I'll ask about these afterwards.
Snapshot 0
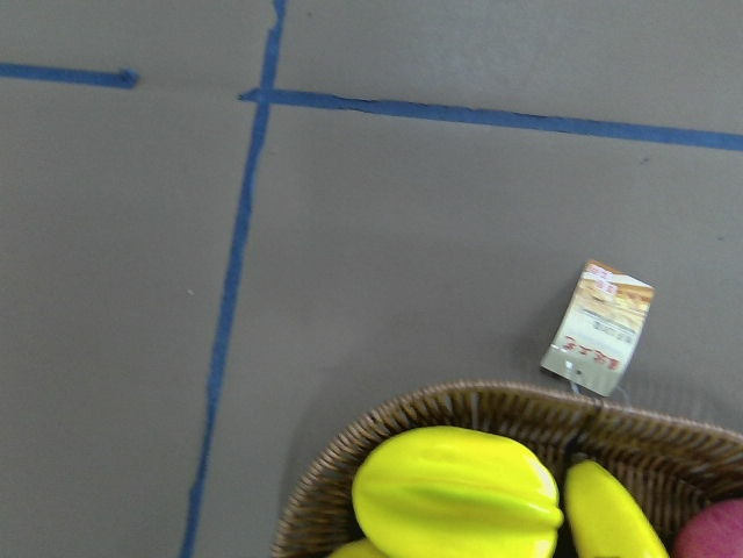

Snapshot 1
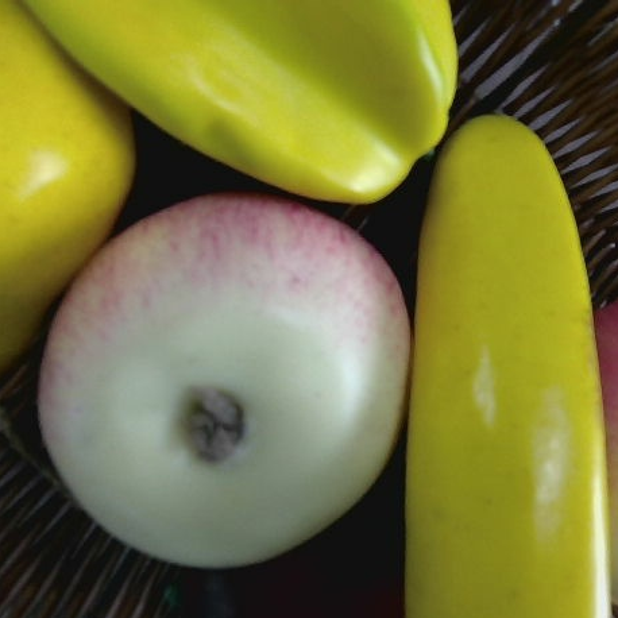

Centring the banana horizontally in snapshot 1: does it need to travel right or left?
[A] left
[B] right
A
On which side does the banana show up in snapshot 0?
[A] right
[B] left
A
